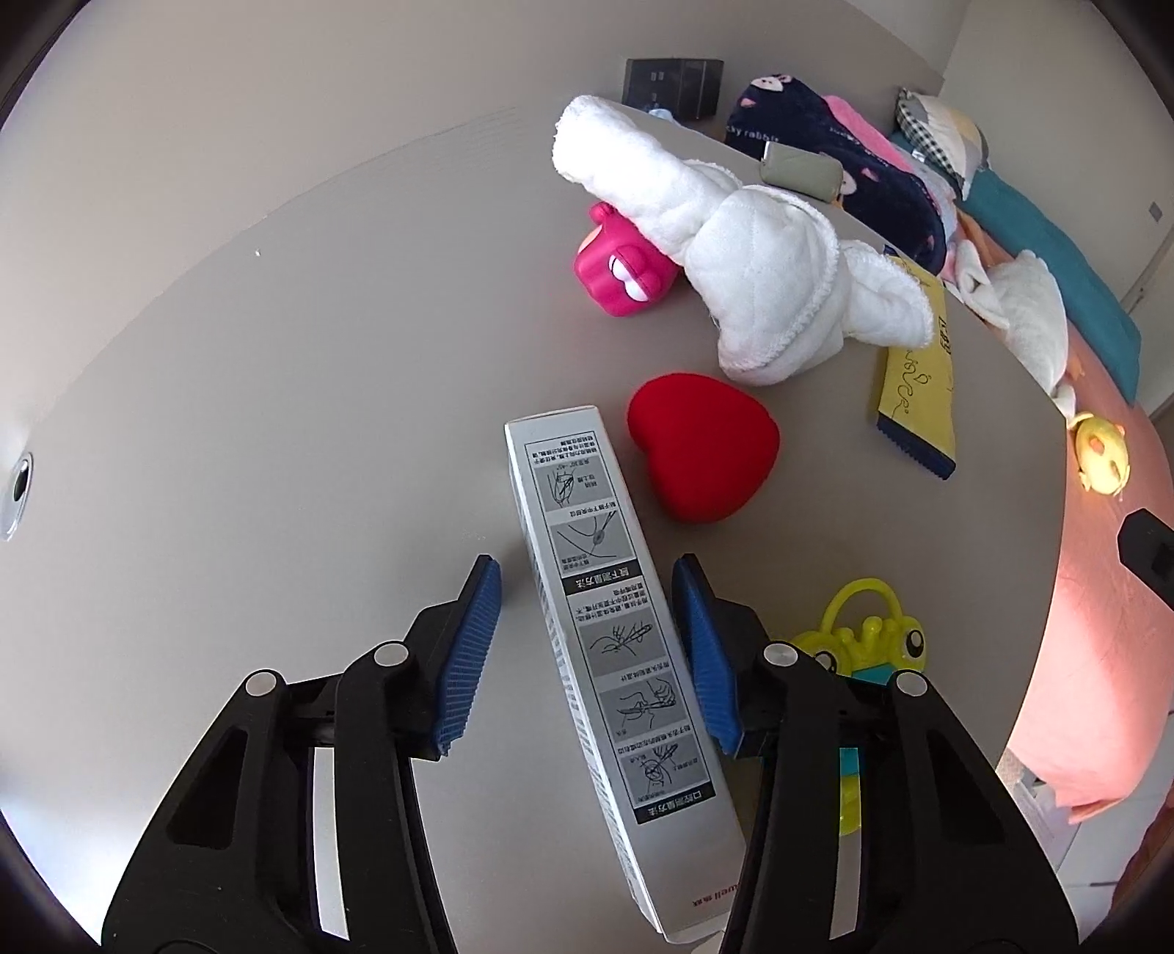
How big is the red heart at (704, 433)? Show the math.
Real size ≈ 4.6 cm
Endpoints: (679, 372), (737, 511)
Size in pixels = √((737 - 679)² + (511 - 372)²) = 151 px
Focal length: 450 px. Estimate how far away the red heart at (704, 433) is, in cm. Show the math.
Distance from the camera = focal length × real size / size in pixels = 450 × 4.6 / 151 = 13.7 cm
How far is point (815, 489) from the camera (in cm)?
14.7
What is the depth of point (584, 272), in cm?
15.6
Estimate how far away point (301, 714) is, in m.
0.059
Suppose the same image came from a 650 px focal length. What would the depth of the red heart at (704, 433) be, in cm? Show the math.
Distance from the camera = focal length × real size / size in pixels = 650 × 4.6 / 151 = 19.8 cm
